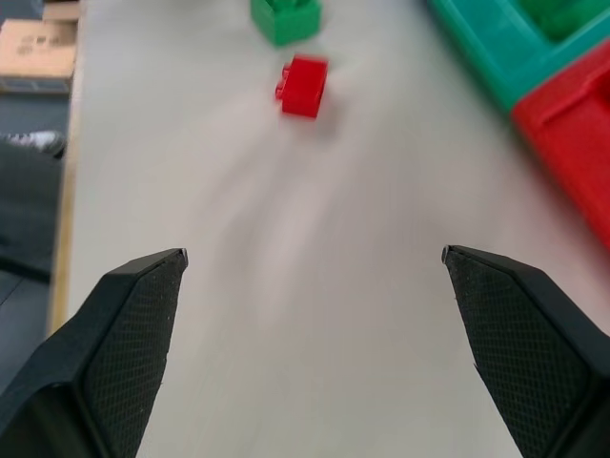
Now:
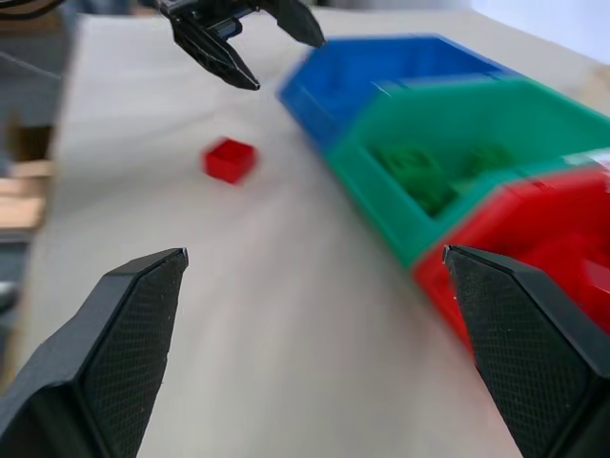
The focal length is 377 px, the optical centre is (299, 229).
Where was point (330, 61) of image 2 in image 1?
out of view
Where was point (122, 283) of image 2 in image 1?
on the gripper
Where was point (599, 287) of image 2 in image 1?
out of view
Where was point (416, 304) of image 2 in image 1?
[499, 154]
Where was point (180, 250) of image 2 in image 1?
on the gripper
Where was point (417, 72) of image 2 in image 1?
out of view
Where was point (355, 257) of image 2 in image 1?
[431, 97]
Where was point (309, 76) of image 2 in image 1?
out of view
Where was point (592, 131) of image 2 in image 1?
out of view
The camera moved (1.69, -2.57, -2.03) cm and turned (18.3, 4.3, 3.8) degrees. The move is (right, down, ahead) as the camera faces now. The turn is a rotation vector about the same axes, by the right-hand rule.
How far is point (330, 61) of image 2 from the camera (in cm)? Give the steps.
Same point in image 1: out of view, so can't triangulate
Depth by eye ≈ 34.9 cm
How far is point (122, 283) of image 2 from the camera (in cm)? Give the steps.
Same point in image 1: it moves with the camera, so can't triangulate
Depth by eye ≈ 7.1 cm
